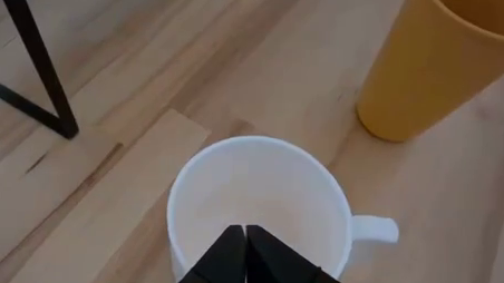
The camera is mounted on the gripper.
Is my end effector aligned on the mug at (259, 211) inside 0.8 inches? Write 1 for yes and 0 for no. 0
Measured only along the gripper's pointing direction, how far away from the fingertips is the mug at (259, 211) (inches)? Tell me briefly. 4.0 inches or so.
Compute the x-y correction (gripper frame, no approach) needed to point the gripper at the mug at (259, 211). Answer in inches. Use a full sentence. It's 0.7 inches right and 1.4 inches down in the gripper's frame.
